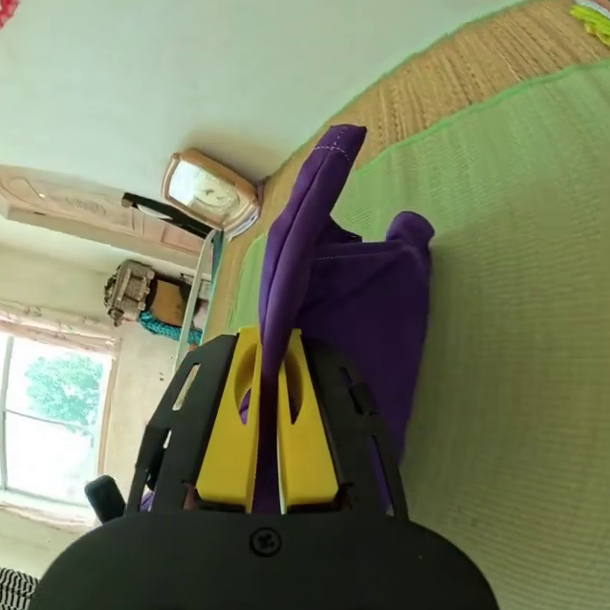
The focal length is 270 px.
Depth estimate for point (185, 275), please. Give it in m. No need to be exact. About 2.50 meters
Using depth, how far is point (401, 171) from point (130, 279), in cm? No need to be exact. About 248 centimeters
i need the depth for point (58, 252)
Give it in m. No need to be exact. About 2.13 meters
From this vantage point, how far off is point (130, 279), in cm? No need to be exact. About 216 centimeters
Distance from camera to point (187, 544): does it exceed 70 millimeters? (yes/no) No
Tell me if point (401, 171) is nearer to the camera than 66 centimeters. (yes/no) Yes
